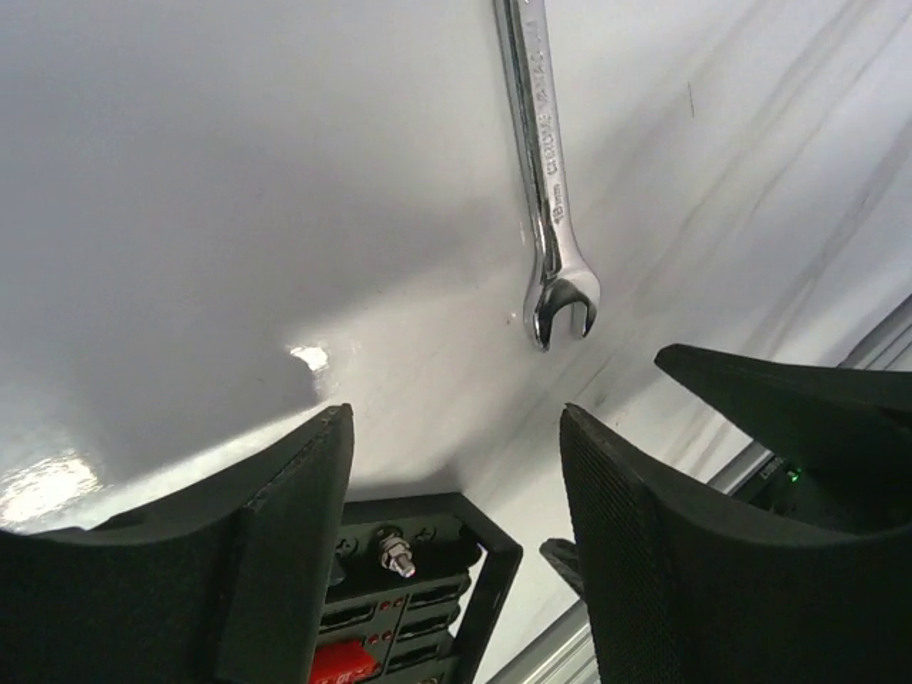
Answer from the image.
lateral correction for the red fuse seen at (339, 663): Left
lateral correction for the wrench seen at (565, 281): Right
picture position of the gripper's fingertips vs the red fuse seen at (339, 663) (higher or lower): Higher
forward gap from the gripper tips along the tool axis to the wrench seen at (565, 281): 5.7 centimetres
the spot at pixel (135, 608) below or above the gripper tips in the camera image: Below
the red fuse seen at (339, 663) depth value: 15.7 centimetres
